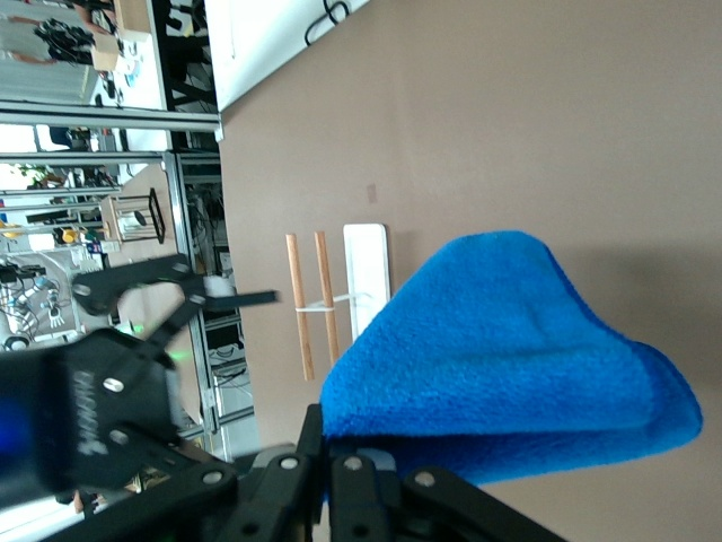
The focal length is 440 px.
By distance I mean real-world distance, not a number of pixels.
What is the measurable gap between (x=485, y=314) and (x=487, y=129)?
1.292ft

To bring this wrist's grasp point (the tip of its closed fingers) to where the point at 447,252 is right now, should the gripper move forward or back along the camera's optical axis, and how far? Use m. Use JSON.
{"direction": "forward", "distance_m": 0.065}

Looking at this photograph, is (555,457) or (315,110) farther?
(315,110)

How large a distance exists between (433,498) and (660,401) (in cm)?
11.1

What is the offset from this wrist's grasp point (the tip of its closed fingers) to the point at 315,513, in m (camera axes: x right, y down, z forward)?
(-0.003, 0.010, -0.038)

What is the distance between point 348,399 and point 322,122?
28.36 inches

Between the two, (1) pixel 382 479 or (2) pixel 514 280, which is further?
(2) pixel 514 280

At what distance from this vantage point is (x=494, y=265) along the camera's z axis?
21.1cm

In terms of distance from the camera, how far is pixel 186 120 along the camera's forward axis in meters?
1.16

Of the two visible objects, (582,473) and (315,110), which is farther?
(315,110)

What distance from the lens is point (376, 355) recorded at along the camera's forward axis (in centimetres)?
15.9

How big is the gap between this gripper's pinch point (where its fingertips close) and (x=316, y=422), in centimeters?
2.3

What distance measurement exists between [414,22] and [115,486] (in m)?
0.60

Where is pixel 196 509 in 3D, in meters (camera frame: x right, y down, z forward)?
(-0.039, 0.055, 0.101)

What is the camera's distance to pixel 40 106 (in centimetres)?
95.8

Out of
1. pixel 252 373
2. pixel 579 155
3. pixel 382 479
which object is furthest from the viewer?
pixel 252 373

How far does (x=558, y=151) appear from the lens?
17.68 inches

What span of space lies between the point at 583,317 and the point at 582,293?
0.30 meters

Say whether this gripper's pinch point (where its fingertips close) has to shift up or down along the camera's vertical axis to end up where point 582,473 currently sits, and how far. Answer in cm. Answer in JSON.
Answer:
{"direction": "down", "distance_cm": 16.3}

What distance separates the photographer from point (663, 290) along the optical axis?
39.0 cm

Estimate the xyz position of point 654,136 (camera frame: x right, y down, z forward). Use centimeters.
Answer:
(25.4, -11.9, 37.8)

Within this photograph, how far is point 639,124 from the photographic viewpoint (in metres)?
0.39

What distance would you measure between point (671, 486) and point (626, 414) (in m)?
0.35

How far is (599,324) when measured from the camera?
180mm

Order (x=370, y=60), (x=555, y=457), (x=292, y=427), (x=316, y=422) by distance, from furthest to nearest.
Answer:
(x=292, y=427), (x=370, y=60), (x=555, y=457), (x=316, y=422)

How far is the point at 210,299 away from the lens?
29.2 centimetres

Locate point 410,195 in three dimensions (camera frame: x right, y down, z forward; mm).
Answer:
(67, -112, 636)
